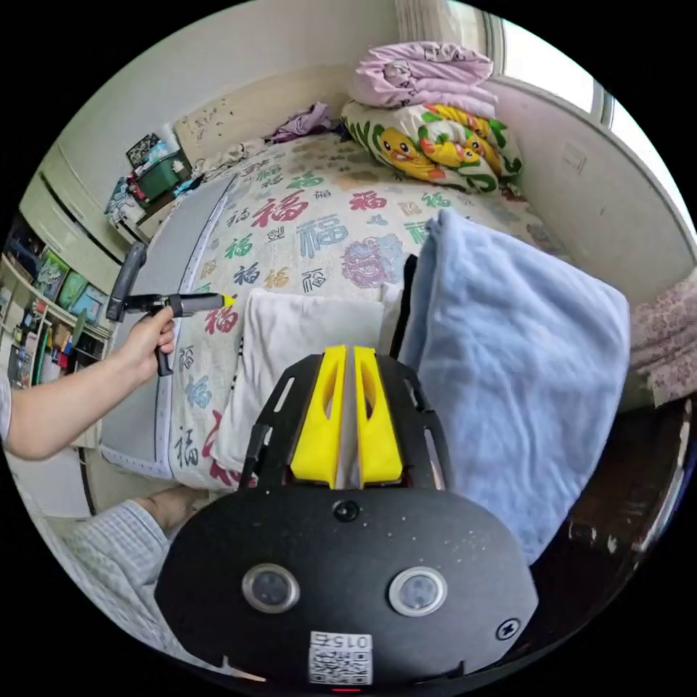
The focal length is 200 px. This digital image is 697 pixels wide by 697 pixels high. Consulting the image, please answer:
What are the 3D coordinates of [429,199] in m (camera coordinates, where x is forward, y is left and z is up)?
(0.656, -0.327, 0.643)

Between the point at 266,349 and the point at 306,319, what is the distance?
0.384 ft

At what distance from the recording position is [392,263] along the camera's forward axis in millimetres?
540

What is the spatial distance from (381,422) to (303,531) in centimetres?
4.7

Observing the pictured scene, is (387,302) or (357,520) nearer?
(357,520)

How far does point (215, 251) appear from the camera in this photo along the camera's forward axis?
25.85 inches

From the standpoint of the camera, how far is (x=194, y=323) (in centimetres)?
56.8

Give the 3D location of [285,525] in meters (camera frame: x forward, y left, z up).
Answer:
(0.041, 0.017, -0.044)

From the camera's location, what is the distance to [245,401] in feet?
1.395

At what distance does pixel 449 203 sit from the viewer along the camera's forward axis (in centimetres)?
64.4

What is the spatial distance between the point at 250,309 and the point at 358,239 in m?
0.393

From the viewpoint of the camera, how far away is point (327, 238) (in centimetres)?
59.9

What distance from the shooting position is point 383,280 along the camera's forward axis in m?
0.521

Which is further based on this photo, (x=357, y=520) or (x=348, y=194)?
(x=348, y=194)

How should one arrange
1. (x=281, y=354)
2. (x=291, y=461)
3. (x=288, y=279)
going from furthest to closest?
1. (x=288, y=279)
2. (x=281, y=354)
3. (x=291, y=461)

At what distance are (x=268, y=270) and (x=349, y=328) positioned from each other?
0.378 meters

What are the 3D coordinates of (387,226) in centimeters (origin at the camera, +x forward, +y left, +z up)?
(60.1, -12.6, 43.6)

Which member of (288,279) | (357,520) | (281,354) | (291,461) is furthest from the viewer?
(288,279)

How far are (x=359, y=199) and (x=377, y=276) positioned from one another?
431 millimetres

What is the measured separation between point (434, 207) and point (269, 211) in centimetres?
67.8

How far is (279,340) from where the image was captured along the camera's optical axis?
0.440 metres

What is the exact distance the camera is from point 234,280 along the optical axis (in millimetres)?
586

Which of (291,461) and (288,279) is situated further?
(288,279)
